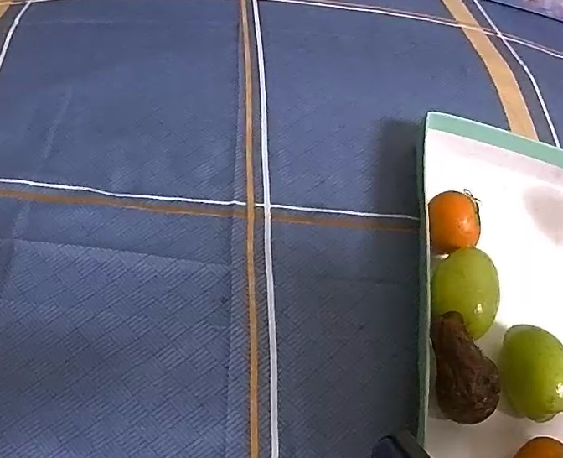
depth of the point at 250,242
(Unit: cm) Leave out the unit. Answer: 27.7
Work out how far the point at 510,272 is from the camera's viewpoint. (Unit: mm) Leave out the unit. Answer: 290
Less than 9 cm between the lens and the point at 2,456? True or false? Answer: False.
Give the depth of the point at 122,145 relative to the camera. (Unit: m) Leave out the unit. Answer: 0.304
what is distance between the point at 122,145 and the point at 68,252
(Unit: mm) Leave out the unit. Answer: 81
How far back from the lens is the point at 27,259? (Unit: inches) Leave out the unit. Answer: 9.9
